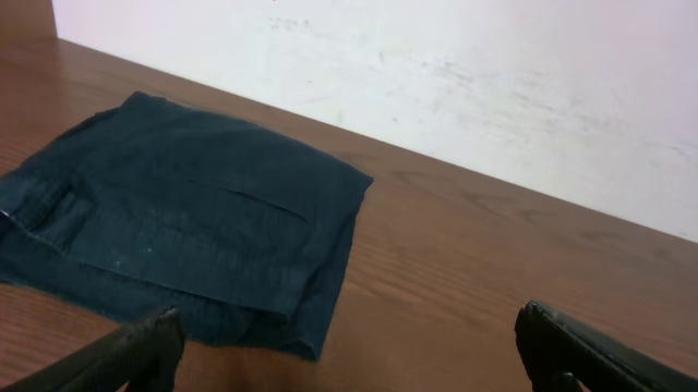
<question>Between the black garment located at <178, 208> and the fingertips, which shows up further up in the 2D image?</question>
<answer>the black garment located at <178, 208></answer>
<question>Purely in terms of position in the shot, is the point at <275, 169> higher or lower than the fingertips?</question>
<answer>higher</answer>
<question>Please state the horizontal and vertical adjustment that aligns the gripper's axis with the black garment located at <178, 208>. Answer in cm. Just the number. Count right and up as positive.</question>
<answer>-13.4, -5.6</answer>
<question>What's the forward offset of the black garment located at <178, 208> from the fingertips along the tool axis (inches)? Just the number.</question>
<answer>6.7</answer>
